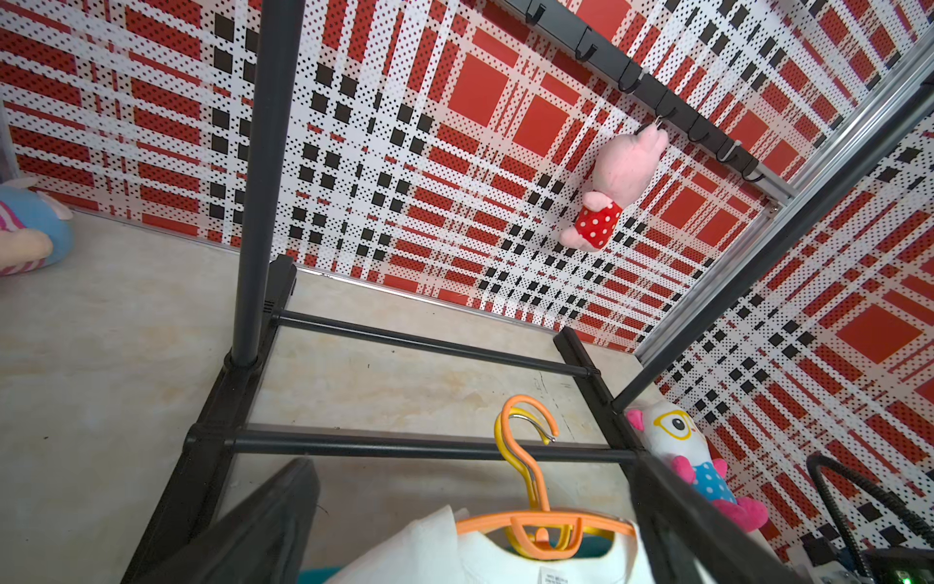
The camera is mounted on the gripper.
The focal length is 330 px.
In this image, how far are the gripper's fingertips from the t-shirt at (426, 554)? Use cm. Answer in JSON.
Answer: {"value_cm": 13.3}
